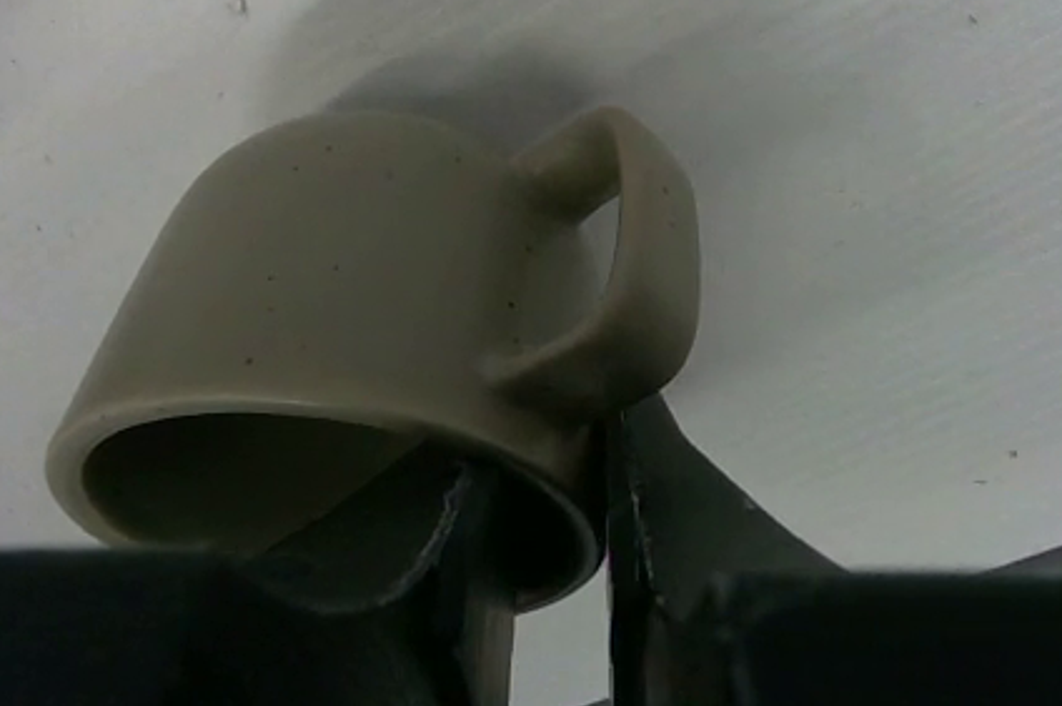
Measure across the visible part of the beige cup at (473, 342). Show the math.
Actual size ≈ 6.3 cm
Opposite edges: (131, 287), (672, 375)
Apparent size = √((672 - 131)² + (375 - 287)²) = 548 px
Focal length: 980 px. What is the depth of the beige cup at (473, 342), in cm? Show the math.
Distance = focal length × actual size / apparent size = 980 × 6.3 / 548 = 11.3 cm
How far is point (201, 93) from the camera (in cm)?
15.3
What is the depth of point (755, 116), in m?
0.147
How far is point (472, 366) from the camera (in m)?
0.102
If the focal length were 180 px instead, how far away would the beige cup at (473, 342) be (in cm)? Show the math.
Distance = focal length × actual size / apparent size = 180 × 6.3 / 548 = 2.1 cm
